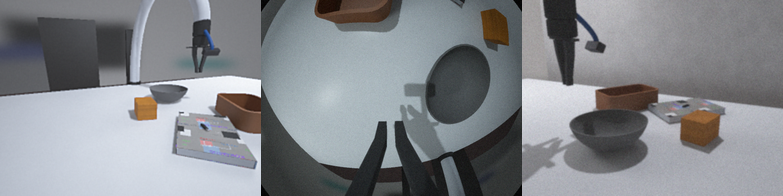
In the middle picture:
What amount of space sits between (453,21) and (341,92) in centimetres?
30.8

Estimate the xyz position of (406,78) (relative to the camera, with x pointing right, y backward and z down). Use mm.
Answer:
(33, -200, -40)

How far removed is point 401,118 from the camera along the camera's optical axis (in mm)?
249

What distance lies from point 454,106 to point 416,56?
152 millimetres

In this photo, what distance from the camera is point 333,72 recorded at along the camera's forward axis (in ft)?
0.629

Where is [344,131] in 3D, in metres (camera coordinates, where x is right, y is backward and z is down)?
(-0.156, -0.282, 0.111)

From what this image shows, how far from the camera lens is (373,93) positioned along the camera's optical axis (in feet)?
0.711

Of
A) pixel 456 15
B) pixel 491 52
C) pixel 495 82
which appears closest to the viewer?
pixel 456 15

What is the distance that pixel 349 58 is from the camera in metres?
0.179

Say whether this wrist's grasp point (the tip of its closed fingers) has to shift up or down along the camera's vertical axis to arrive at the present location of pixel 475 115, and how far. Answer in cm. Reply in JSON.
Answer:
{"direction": "down", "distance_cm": 3.2}

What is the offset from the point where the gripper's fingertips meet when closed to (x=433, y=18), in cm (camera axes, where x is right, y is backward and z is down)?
(8.5, -3.3, -18.9)

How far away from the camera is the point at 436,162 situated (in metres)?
1.377

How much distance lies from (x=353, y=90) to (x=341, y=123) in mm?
125

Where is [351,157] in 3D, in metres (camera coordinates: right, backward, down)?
(-0.185, -0.369, 0.275)

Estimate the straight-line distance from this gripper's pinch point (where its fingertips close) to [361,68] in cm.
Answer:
14.0

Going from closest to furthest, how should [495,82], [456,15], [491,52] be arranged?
[456,15] < [491,52] < [495,82]

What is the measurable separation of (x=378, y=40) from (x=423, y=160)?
18.97 inches

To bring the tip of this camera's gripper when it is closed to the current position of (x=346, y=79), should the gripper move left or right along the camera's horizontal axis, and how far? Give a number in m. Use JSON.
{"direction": "left", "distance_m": 0.102}

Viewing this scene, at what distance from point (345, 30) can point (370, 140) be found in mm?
314

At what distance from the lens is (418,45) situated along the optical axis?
0.544ft

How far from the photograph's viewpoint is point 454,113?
20.1 cm

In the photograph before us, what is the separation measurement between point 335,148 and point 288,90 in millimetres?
309

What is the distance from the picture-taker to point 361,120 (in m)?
0.256

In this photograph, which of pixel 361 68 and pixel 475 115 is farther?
pixel 475 115

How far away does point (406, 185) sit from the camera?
1.213m

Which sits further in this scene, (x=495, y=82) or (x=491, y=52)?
(x=495, y=82)
